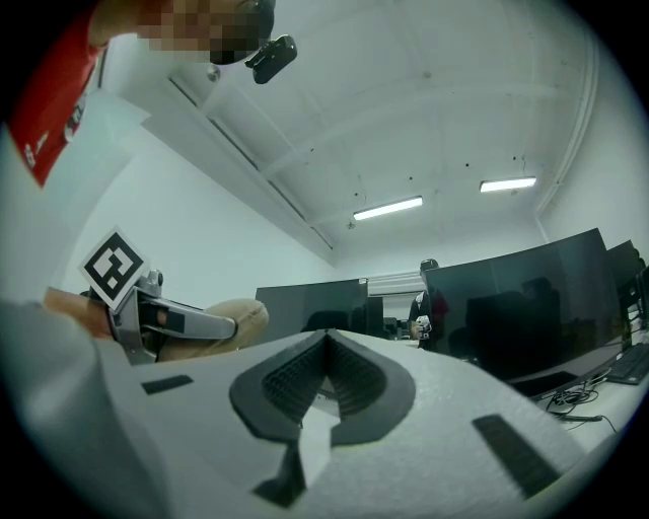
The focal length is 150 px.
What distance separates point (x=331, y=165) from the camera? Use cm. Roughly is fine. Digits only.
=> 245
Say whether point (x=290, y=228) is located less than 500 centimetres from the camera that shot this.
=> Yes.
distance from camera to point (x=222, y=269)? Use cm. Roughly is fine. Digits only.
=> 174
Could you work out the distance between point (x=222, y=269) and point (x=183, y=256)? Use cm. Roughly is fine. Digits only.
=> 51
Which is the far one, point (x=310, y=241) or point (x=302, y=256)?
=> point (x=310, y=241)
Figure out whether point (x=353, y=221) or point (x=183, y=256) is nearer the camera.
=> point (x=183, y=256)
